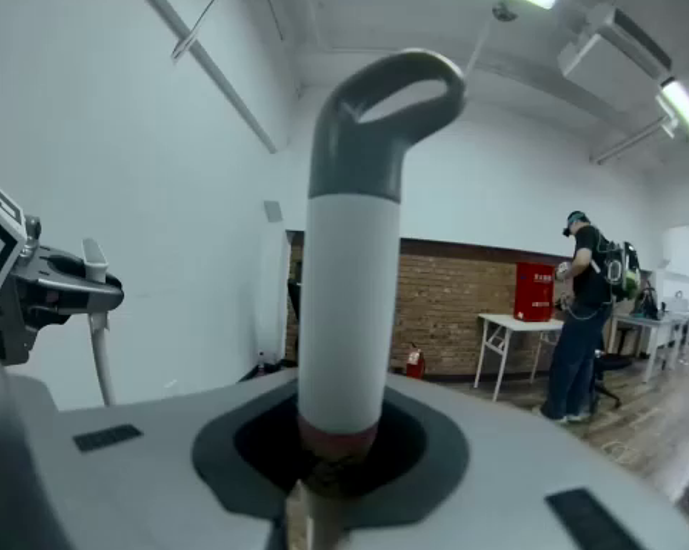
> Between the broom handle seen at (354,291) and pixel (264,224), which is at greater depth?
pixel (264,224)
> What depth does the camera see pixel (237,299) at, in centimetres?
152.2
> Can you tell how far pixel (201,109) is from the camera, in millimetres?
815
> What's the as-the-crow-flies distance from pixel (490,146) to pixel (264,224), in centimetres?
236.3
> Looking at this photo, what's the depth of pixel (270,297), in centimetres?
189.9
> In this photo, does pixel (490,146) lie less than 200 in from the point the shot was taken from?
Yes
